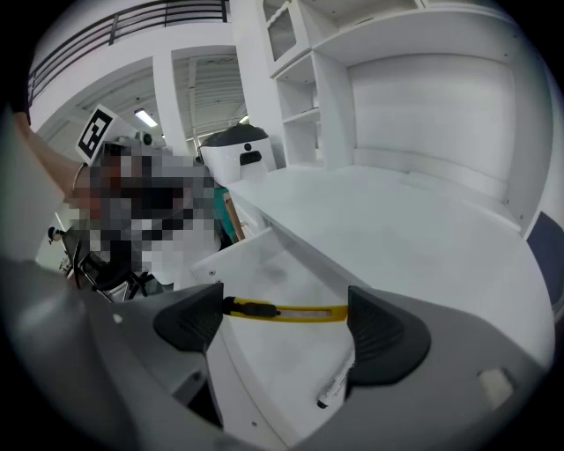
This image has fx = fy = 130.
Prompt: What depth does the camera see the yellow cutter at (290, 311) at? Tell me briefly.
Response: The z-distance from the camera to the yellow cutter at (290, 311) is 8.0 cm.

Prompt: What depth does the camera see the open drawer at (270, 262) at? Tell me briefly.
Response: The z-distance from the camera to the open drawer at (270, 262) is 33.0 cm.

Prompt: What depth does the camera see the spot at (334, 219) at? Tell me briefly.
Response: The z-distance from the camera to the spot at (334, 219) is 22.1 cm.

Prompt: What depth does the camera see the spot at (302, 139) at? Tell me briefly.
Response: The z-distance from the camera to the spot at (302, 139) is 70.6 cm.

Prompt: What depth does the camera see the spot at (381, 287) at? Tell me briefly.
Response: The z-distance from the camera to the spot at (381, 287) is 10.7 cm.

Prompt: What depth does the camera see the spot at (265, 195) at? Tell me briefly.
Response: The z-distance from the camera to the spot at (265, 195) is 37.6 cm.

